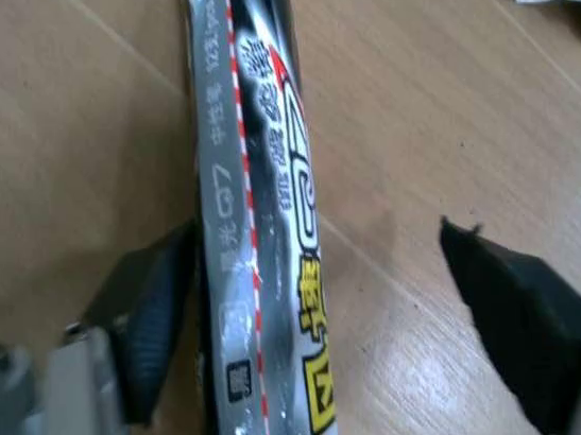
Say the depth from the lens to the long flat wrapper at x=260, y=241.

~9.9 cm

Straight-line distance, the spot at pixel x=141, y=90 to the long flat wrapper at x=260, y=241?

~7.8 cm

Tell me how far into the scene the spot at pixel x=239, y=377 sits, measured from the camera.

~9.0 cm

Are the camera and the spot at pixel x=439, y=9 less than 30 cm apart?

yep

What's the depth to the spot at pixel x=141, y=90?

~13.8 cm

